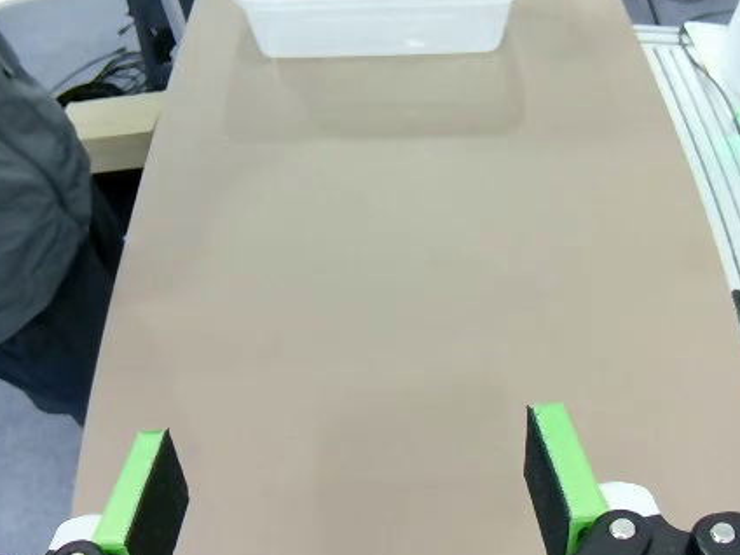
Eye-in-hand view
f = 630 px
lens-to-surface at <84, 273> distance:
76.6 centimeters
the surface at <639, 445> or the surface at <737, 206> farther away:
the surface at <737, 206>
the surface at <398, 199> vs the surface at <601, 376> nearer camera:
the surface at <601, 376>
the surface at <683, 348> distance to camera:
52.4 centimeters
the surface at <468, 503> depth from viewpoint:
47.0 centimeters
